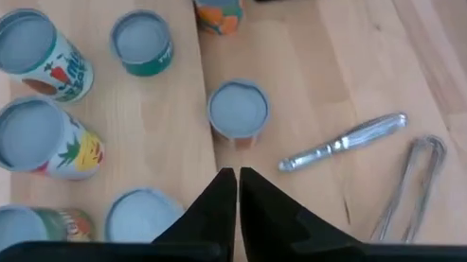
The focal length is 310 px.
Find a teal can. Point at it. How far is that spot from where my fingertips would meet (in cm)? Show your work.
Where the fingertips would meet: pixel (235, 180), depth ≈ 11.0 cm
Teal can: pixel (139, 39), depth ≈ 32.8 cm
Ahead = object depth − fingertip depth = 32.8 − 11.0 = 21.8 cm
Right of the fingertips ≈ -8.2 cm
Down from the fingertips ≈ -11.3 cm
Total distance = √(ahead² + right² + down²) = √(21.8² + (-8.2)² + (-11.3)²) = 25.9 cm
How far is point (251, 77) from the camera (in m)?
0.384
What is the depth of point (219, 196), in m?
0.081
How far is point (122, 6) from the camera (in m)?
0.373
